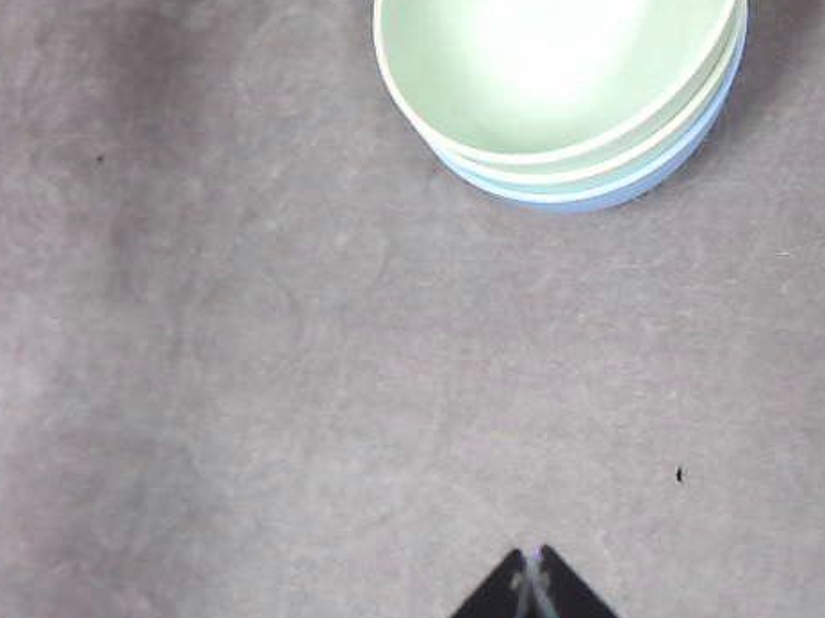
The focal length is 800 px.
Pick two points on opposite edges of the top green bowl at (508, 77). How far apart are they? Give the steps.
True size ≈ 11.5 cm
Edges: (385, 78), (702, 78)
Size in pixels = 702 - 385 = 317 px
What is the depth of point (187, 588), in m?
0.378
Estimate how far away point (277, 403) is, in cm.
38.1
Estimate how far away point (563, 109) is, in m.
0.363
